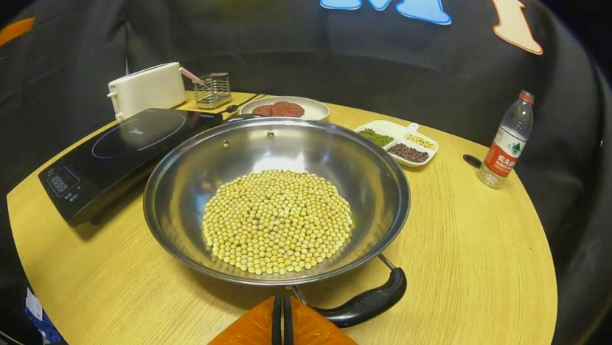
**Question:** distance from camera to the induction cooktop located at [119, 151]?
**Answer:** About 30.5 cm.

**Question:** How far is the white toaster located at [147, 88] from me, looking through this camera?
**Answer:** About 50.8 cm.

**Question:** what is distance of the round wooden counter located at [473, 284] to the camera
**Answer:** About 19.7 cm.

**Question:** How far back from the lens is the spot at pixel [154, 194]?
**Answer:** About 20.4 cm.

**Question:** please estimate depth for the spot at pixel [207, 120]
**Answer:** About 40.9 cm.

**Question:** is the spot at pixel [424, 76] closer than 25 cm to the camera
**Answer:** No.

**Question:** Distance to the spot at pixel [208, 94] exceeds distance to the spot at pixel [89, 247] by how much?
**Answer:** About 40.4 cm.

**Question:** the depth at the spot at pixel [124, 242]?
**Answer:** About 21.6 cm.

